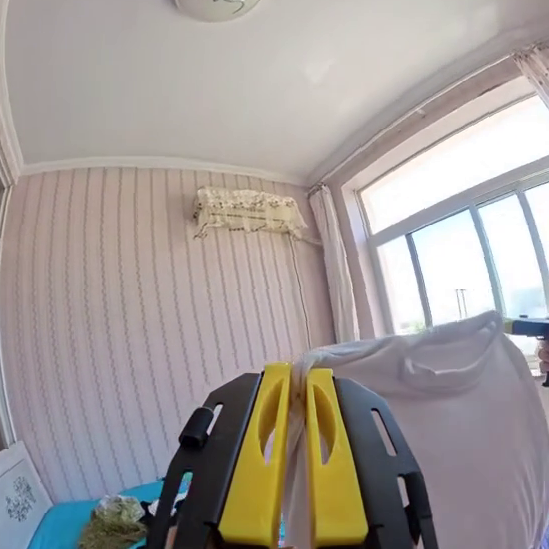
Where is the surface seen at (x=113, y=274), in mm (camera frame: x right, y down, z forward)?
(-1297, -70, 2132)

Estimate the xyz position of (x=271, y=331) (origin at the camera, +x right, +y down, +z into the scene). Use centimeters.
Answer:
(-3.1, 53.3, 263.8)

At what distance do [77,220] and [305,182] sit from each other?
2449mm

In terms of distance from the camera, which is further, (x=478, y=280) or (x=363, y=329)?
(x=363, y=329)

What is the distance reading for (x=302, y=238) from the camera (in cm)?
311.9

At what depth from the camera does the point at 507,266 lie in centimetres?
176.6

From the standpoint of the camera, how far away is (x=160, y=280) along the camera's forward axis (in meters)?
2.298

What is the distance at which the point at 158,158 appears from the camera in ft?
8.591

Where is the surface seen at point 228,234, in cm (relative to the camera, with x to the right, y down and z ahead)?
(-43.6, -39.1, 273.6)

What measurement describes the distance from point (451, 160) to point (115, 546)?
12.400 feet

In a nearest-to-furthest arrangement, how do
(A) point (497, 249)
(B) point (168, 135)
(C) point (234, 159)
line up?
(A) point (497, 249)
(B) point (168, 135)
(C) point (234, 159)

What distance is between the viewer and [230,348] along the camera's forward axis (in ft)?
7.849

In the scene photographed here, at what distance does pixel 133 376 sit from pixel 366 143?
298.8cm

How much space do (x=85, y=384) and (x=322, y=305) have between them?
2.377 m

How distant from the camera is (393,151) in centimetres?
255.3

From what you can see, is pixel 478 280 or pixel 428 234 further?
pixel 428 234

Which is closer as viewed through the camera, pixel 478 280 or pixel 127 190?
pixel 478 280

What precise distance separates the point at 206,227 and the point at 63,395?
5.830 feet

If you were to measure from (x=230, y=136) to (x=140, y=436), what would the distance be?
8.815 ft

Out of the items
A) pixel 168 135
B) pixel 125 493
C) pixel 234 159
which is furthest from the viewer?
pixel 234 159

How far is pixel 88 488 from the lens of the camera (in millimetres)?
1435

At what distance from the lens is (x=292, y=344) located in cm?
270.5

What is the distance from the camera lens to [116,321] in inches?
79.62
